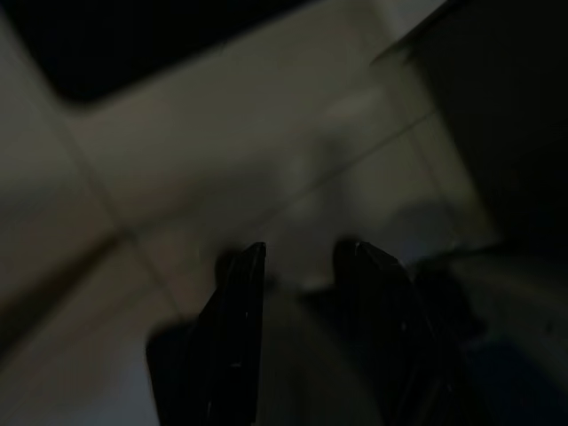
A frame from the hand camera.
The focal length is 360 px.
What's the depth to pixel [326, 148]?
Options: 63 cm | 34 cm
63 cm
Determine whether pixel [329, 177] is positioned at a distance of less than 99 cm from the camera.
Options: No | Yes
Yes
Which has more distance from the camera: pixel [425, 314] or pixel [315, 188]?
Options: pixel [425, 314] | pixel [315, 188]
pixel [315, 188]
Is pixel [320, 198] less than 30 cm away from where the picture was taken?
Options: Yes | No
No
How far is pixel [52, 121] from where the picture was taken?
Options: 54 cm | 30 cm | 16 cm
54 cm
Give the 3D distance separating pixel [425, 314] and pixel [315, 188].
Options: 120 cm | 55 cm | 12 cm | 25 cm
55 cm
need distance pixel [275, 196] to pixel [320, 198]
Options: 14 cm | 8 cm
8 cm
